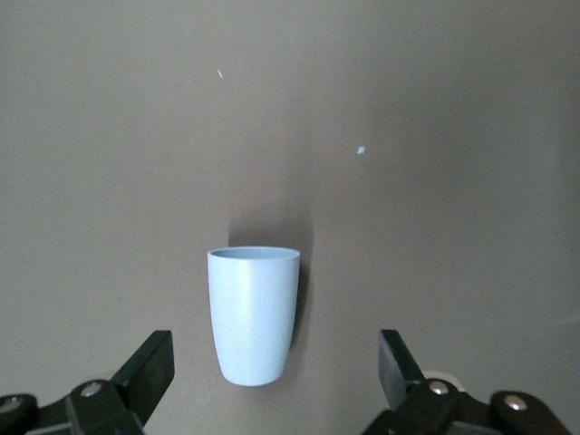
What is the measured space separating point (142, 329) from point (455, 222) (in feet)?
1.051

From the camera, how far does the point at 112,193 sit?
338 millimetres

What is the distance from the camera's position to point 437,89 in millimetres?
352

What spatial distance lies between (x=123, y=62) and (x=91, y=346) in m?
0.278

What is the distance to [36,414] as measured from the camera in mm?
99

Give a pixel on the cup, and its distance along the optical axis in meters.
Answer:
[253, 312], 0.268 meters

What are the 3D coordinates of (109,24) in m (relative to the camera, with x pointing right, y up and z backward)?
(-0.183, 0.194, -0.347)

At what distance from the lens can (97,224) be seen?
1.101 ft

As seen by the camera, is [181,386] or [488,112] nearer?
[181,386]

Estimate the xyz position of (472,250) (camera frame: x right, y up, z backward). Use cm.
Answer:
(17.8, -3.1, -34.4)

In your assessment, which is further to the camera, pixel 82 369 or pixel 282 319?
pixel 82 369

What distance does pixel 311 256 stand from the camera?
1.115 feet

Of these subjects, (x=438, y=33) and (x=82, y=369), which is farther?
(x=438, y=33)

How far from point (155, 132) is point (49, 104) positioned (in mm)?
108

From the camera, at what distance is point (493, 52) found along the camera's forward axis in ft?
1.167

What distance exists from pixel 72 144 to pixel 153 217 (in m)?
0.107

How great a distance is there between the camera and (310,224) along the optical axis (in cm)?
34.2

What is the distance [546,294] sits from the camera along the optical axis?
344 millimetres
